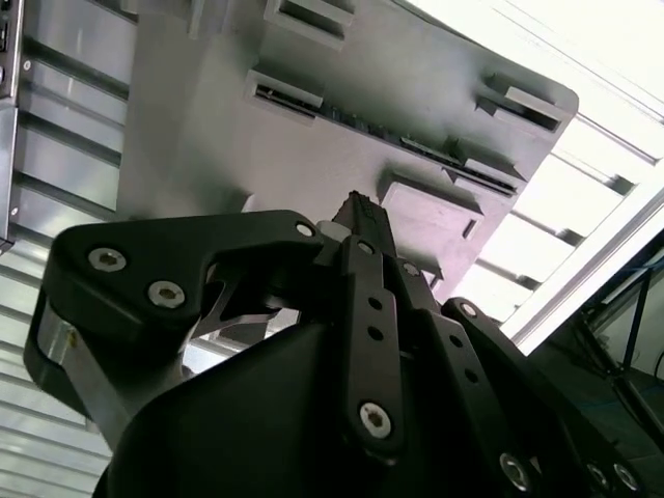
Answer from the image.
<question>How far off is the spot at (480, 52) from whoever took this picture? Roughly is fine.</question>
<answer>roughly 8 inches</answer>
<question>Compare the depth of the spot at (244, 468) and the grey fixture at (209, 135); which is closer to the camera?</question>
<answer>the spot at (244, 468)</answer>
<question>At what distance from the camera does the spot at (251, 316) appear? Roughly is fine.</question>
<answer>roughly 4 inches</answer>
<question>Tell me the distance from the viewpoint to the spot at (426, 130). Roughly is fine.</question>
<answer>roughly 8 inches</answer>
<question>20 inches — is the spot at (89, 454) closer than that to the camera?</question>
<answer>yes</answer>
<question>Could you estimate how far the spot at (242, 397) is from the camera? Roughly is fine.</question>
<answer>roughly 3 inches</answer>
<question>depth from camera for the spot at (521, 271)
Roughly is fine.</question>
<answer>roughly 10 inches</answer>
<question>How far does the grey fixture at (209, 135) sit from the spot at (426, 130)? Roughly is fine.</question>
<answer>roughly 5 inches</answer>
